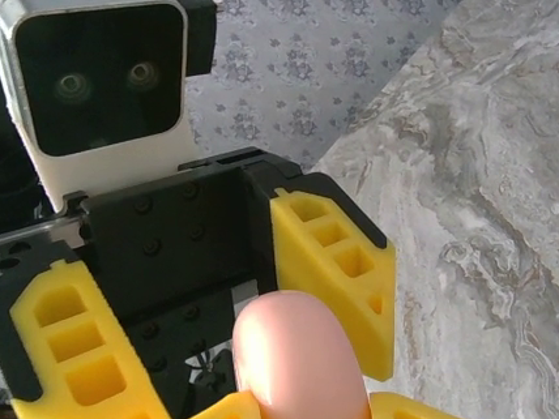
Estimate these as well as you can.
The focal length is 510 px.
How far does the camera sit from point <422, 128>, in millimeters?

About 598 mm

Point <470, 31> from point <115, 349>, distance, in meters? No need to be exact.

About 0.64 m

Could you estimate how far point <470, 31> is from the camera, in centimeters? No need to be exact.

About 62 cm

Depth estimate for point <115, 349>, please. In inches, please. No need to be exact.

About 4 in

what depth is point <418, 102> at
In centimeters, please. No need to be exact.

About 63 cm

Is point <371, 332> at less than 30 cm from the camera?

Yes

